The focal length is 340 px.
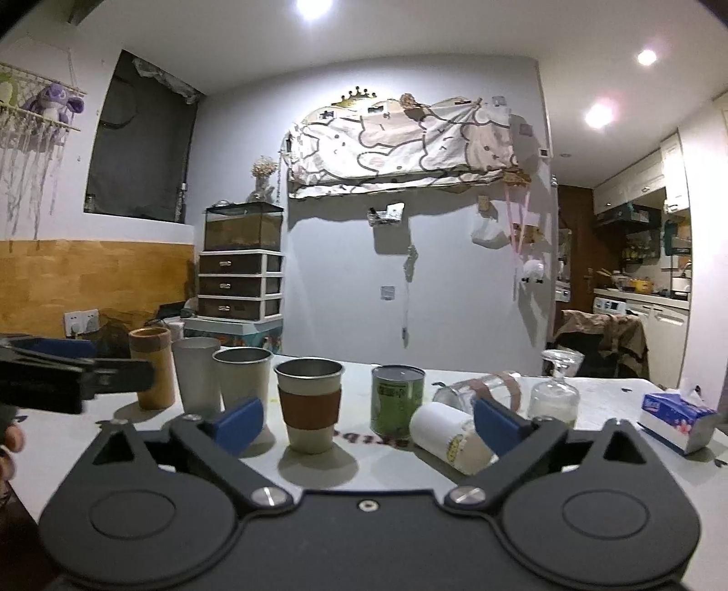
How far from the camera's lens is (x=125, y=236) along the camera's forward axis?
3.641 ft

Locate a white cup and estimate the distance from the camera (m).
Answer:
[448,438], 0.331 m

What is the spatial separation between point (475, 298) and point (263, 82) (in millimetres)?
1470

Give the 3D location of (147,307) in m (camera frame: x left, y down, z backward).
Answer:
(0.984, -0.038, -1.255)

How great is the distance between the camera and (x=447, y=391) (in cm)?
42.1

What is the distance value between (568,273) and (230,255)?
301.8 centimetres

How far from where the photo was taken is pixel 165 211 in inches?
55.00

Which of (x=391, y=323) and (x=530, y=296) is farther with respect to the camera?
(x=391, y=323)

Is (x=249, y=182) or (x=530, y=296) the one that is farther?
(x=249, y=182)

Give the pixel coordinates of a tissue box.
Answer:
[678,421]

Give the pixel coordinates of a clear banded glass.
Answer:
[496,387]

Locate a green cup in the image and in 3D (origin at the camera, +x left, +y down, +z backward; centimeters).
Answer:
(397, 399), at (-3.2, 10.5, -41.6)

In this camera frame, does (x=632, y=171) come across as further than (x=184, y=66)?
Yes

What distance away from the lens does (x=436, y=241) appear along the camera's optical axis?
49.94 inches

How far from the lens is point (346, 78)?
1260 millimetres

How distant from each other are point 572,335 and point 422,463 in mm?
1075

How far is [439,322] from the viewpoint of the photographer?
130.0 cm

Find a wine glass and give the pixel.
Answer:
(554, 394)

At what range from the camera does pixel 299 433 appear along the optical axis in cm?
36.6

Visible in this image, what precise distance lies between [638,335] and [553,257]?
1.586 feet

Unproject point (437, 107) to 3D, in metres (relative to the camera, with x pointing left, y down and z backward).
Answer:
(-0.269, -0.855, -1.177)

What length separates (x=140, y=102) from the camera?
3.516ft
